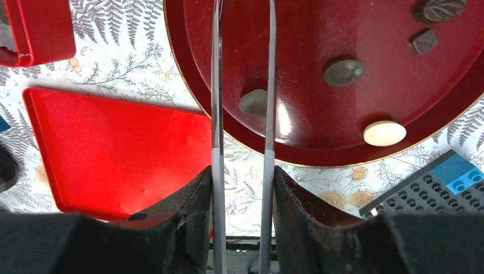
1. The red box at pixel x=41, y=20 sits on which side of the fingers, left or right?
left
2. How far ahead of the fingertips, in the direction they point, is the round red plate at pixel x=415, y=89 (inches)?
~4.5 in
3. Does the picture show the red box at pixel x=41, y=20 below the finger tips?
no
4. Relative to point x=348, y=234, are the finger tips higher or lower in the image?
higher
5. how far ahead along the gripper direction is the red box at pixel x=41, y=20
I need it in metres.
~0.145 m
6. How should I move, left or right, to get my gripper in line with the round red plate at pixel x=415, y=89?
right
